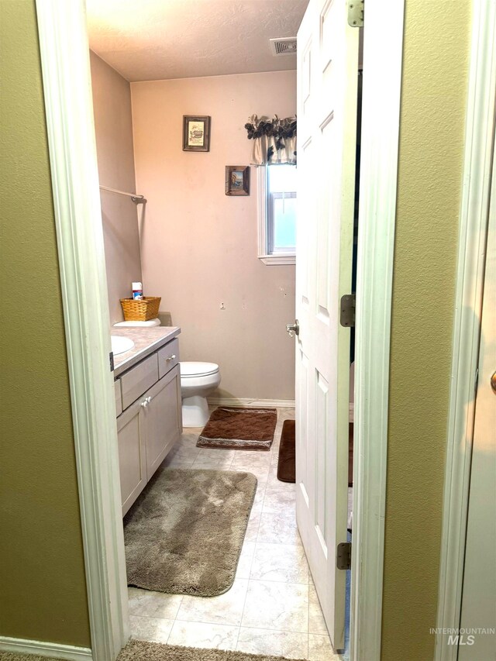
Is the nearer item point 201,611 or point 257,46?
point 201,611

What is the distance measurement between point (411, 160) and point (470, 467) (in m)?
0.77

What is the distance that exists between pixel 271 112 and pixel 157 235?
49.7 inches

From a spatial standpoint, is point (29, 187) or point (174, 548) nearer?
point (29, 187)

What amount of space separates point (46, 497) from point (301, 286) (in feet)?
3.91

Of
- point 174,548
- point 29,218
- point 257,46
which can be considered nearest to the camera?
point 29,218

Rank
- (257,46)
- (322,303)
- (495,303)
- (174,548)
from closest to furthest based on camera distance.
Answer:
(495,303) < (322,303) < (174,548) < (257,46)

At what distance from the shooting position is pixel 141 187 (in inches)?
139

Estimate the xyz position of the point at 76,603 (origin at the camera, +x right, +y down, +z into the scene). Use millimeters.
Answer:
(-541, 860, 1409)

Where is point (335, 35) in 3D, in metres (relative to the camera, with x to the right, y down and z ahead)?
(0.24, -0.81, 1.22)

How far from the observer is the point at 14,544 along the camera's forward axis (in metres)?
1.41

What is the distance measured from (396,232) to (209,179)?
8.60 ft

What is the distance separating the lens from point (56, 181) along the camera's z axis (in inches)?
46.2

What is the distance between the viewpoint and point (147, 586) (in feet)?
5.74

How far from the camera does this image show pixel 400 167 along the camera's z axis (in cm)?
104

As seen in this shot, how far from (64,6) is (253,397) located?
2.97 metres

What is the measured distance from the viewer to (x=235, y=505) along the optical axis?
2283 millimetres

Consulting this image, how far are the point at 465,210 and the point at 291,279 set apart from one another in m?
2.45

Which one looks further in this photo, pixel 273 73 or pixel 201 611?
pixel 273 73

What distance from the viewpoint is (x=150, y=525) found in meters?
2.14

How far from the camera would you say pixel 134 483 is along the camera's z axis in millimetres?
2074

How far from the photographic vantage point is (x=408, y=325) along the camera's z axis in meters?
1.11

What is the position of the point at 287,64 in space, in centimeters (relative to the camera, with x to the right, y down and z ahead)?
(27, -183, 308)
